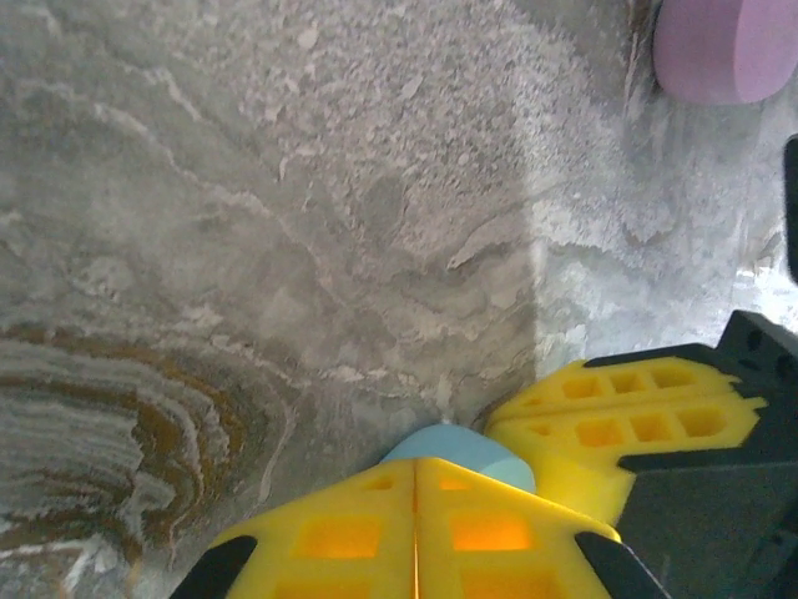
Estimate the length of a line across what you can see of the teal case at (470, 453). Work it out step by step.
Actual size ≈ 3.0 cm
Edges: (403, 440), (528, 465)
Apparent size = √((528 − 403)² + (465 − 440)²) = 127 px
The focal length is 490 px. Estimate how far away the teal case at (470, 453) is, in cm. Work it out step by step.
Distance from the camera = focal length × actual size ÷ apparent size = 490 × 3.0 ÷ 127 = 11.6 cm
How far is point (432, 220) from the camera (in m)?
0.107
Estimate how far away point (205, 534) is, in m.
0.091
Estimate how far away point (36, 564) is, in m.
0.073
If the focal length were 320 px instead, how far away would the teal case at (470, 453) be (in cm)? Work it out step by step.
Distance from the camera = focal length × actual size ÷ apparent size = 320 × 3.0 ÷ 127 = 7.6 cm
